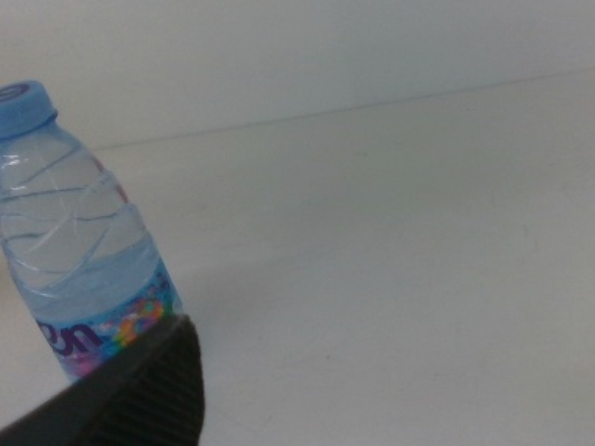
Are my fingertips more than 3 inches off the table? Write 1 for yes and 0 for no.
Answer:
1
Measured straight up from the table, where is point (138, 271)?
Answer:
It's 2.7 inches up.
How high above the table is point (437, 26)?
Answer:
Its height is 2.5 inches.
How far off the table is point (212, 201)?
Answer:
It's 0.0 inches up.
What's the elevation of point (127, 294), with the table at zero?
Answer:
It's 2.5 inches up.
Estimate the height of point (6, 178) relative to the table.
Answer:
Its height is 5.2 inches.
